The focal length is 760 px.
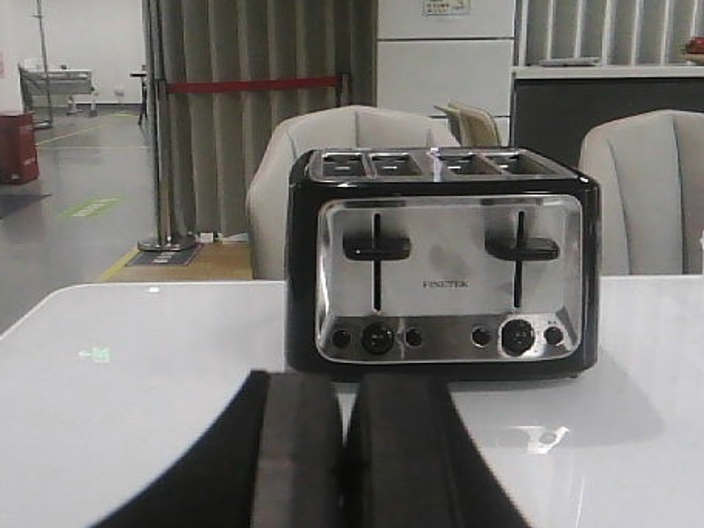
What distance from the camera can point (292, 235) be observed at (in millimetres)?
606

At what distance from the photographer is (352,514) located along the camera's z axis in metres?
0.085

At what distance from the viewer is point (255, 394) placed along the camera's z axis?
110 mm

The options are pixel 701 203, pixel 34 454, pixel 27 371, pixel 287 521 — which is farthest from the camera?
pixel 701 203

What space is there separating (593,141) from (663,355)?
729mm

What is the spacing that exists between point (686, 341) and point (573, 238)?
20.7cm

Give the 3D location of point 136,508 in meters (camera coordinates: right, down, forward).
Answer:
(-0.022, 0.025, 0.079)

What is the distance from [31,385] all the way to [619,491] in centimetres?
46.7

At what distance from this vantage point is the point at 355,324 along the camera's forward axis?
0.608m

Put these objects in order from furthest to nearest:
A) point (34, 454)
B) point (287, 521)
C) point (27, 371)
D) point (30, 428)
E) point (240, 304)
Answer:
point (240, 304) → point (27, 371) → point (30, 428) → point (34, 454) → point (287, 521)

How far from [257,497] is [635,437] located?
1.685 feet

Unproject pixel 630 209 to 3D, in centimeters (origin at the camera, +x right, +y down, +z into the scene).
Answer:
(49.4, -9.7, 134.8)

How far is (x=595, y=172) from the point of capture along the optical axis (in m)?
1.308

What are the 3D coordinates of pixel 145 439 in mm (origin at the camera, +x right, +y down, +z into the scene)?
(-148, 126, 548)

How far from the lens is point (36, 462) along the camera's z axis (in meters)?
0.521

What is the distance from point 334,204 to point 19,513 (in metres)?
0.299

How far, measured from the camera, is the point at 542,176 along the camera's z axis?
1.995 ft

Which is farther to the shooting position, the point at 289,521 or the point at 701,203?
the point at 701,203

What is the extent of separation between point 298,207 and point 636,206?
0.935 meters

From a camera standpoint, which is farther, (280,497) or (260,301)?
(260,301)

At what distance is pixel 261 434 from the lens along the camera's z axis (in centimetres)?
9.8

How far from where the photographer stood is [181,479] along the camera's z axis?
86mm
